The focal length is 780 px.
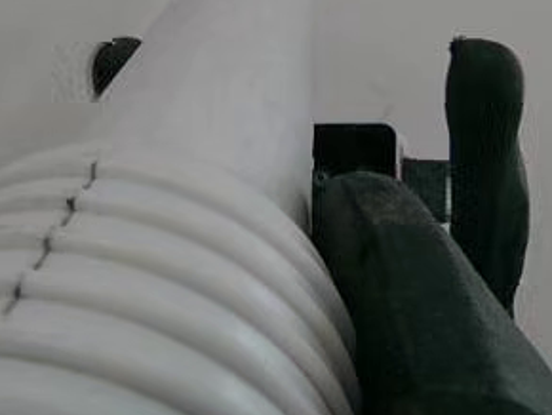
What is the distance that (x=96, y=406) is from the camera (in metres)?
0.06

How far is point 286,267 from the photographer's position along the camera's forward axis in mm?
73

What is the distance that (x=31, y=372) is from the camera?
0.07 meters

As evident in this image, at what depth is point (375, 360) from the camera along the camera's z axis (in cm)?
7.3

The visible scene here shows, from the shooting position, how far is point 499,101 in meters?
0.17

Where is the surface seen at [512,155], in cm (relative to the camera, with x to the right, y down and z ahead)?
(5.3, -1.2, 17.5)

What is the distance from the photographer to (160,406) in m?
0.07

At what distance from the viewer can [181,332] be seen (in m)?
0.07

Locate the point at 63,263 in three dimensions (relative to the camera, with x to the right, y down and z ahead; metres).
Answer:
(-0.020, 0.005, 0.074)

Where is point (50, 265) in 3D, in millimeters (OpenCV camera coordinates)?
(-21, 6, 73)

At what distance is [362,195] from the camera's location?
8.6 centimetres

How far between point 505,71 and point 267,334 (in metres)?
0.12

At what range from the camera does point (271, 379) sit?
2.83 inches
